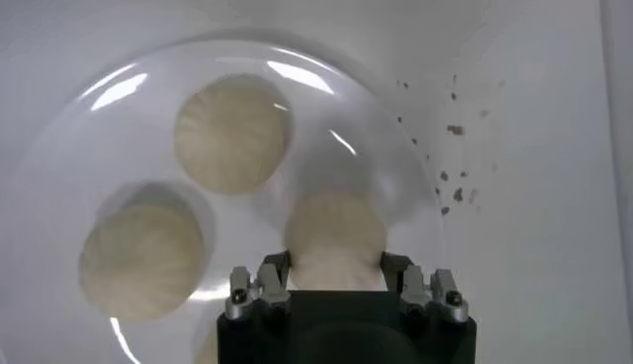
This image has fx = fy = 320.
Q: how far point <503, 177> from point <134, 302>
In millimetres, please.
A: About 301 millimetres.
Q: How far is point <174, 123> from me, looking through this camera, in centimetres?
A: Its depth is about 24.0 centimetres.
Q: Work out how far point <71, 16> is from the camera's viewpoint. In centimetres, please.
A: It's about 25.0 centimetres away.
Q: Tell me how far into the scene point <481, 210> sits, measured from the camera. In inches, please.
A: I'd say 10.8 inches.
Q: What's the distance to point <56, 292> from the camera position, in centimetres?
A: I'd say 23.2 centimetres.
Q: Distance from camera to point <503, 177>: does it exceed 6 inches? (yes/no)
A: Yes.
